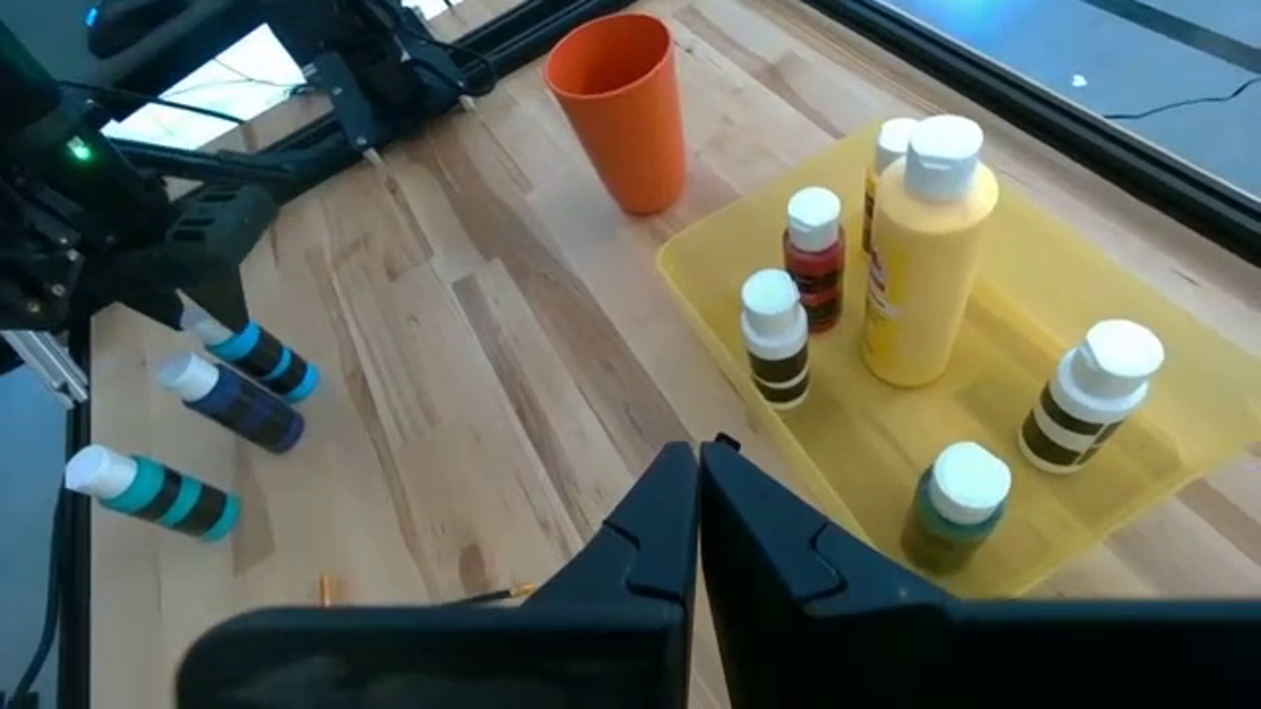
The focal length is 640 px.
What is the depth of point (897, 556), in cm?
32.7
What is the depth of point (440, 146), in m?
0.610
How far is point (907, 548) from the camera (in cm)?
32.1
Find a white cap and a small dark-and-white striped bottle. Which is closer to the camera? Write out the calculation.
White cap: pixel (970, 481), depth ≈ 24.1 cm
Small dark-and-white striped bottle: pixel (773, 314), depth ≈ 30.4 cm
Comparison: 24.1 < 30.4
Answer: white cap
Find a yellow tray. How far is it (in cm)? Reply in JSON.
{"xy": [860, 440], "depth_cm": 36.3}
